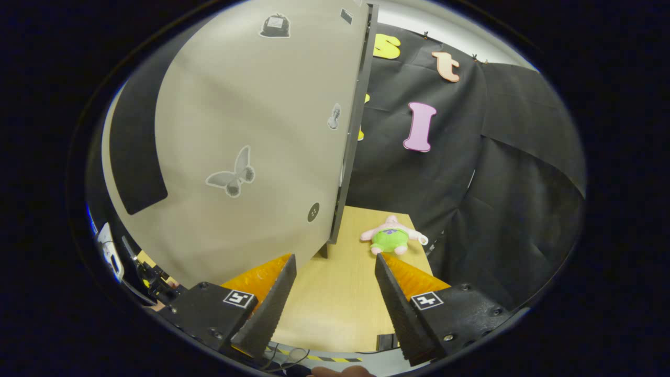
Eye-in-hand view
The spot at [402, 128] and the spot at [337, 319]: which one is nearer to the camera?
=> the spot at [337, 319]
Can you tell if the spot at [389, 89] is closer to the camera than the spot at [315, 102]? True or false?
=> false
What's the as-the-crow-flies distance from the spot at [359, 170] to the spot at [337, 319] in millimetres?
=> approx. 721 mm
